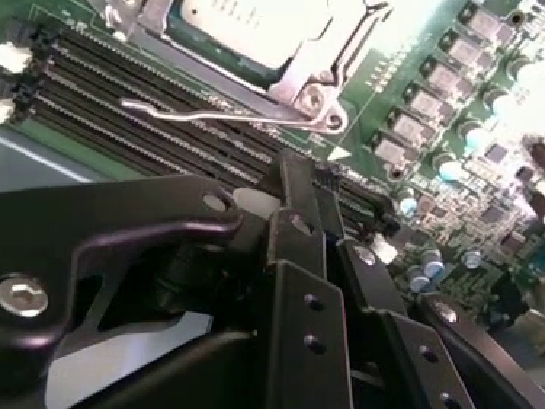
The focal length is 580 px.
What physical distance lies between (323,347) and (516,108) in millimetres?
157

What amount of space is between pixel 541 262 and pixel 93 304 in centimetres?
20.0

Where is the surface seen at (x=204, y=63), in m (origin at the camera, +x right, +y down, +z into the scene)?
(-0.023, -0.048, 0.195)

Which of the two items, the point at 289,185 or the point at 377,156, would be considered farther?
the point at 377,156

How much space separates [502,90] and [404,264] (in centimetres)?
8.0

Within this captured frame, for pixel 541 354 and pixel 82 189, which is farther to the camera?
pixel 541 354

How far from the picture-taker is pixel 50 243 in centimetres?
8.0

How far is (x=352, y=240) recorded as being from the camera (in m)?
0.130

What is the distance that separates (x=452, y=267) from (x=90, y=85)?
0.160 meters

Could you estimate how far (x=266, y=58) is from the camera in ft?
0.630

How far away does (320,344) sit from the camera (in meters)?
0.084

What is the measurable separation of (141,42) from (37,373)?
5.84 inches

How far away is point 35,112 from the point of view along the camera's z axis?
0.206 m

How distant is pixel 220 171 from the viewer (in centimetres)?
21.9

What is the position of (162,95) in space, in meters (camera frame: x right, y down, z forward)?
(-0.039, -0.039, 0.204)

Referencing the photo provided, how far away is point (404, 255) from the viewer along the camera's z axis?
239mm

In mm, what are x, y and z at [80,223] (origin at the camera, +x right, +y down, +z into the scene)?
(-29, 3, 87)

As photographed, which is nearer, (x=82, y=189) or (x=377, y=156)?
(x=82, y=189)

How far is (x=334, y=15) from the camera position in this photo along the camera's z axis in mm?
186

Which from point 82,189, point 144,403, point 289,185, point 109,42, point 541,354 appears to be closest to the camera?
point 144,403

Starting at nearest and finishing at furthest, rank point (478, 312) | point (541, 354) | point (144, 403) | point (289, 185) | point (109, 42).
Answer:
point (144, 403) → point (289, 185) → point (109, 42) → point (541, 354) → point (478, 312)

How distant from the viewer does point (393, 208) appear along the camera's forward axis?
0.221m

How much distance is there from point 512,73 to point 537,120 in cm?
2.3
